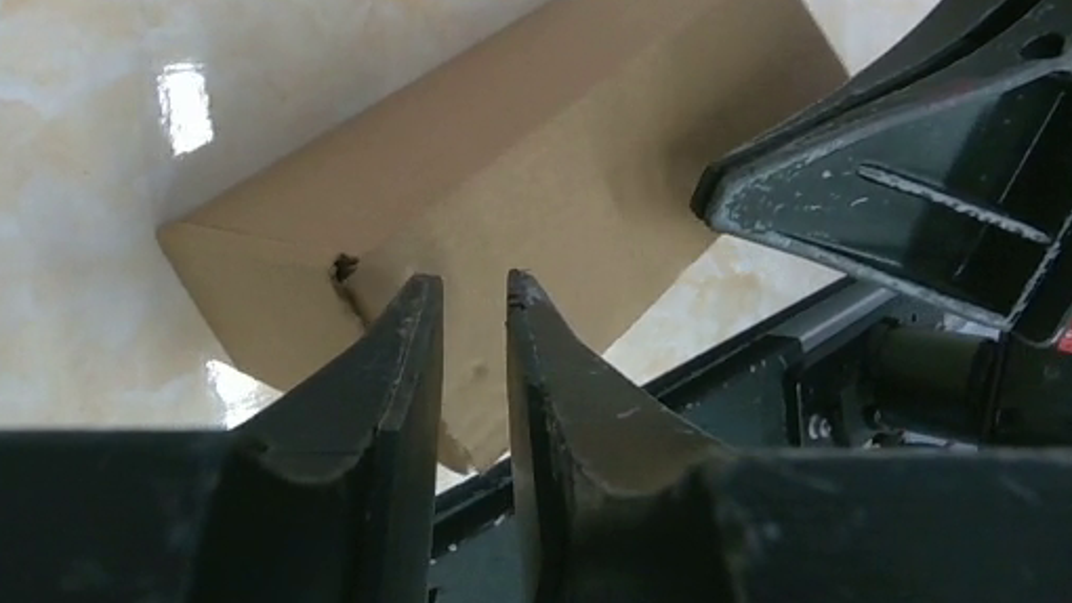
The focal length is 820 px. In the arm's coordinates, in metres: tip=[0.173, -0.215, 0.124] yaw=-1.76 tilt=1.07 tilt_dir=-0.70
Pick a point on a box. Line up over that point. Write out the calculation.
Box: at (551, 150)
Where the gripper would land: (212, 258)
Gap right in the picture ~ 0.040 m
Gap up in the picture ~ 0.028 m
Picture right, in the arm's axes = (cos(yaw), sin(yaw)) = (cos(-1.76), sin(-1.76)) = (-0.188, -0.982)
Picture up, in the arm's axes = (-sin(yaw), cos(yaw)) = (0.982, -0.188)
Move = gap right * picture right + gap up * picture up = 0.040 * (-0.188, -0.982) + 0.028 * (0.982, -0.188) = (0.020, -0.045) m
New position = tip + move = (0.173, -0.215) + (0.020, -0.045) = (0.193, -0.260) m
Length of the move = sqrt(0.020**2 + (-0.045)**2) = 0.049 m
Lined up before moving (within 0.02 m)? 0.049 >= 0.02, so no
